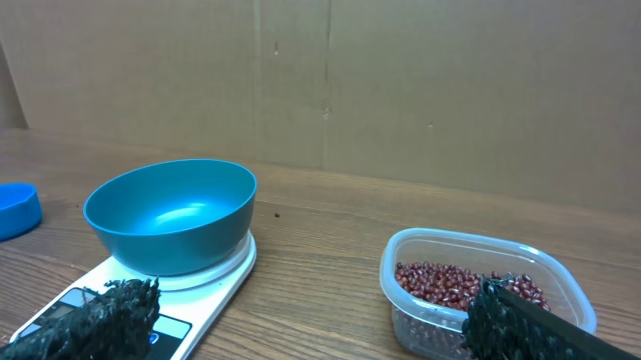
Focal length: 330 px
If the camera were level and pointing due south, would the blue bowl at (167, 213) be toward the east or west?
East.
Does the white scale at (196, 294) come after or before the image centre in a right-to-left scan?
After.
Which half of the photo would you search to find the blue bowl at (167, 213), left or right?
Left.
